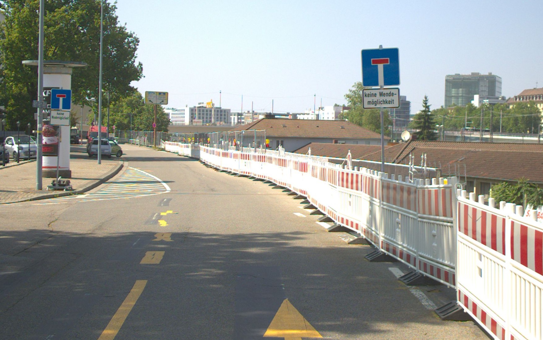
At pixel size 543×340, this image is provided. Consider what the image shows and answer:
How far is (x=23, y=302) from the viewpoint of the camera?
10410 millimetres

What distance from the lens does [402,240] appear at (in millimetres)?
12755

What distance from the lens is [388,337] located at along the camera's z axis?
8.59m

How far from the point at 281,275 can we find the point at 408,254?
4.86 feet

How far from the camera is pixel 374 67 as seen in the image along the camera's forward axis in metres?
16.8

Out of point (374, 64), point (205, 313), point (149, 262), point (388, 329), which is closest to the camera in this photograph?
point (388, 329)

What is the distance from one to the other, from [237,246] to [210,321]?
20.8 feet

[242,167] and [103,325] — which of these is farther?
[242,167]

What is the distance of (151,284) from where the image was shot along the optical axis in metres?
11.5

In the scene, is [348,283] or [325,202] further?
[325,202]

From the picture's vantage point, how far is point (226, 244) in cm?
1580

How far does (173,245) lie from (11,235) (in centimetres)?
326

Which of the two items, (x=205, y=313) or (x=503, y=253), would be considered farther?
(x=205, y=313)

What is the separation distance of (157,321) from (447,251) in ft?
9.34

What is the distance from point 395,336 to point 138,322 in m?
2.22

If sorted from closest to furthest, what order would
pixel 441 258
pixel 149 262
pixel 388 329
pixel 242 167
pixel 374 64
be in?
pixel 388 329 → pixel 441 258 → pixel 149 262 → pixel 374 64 → pixel 242 167

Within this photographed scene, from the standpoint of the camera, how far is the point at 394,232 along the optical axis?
1327cm

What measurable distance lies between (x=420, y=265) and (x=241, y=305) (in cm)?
251

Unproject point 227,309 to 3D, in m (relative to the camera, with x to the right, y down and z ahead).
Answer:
(-0.41, 1.27, 9.83)

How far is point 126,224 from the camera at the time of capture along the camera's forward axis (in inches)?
765

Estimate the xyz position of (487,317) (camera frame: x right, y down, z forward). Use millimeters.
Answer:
(1645, 1113, 8131)

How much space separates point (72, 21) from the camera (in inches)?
2994

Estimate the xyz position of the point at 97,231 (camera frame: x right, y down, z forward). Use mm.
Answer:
(-2945, 1029, 18031)
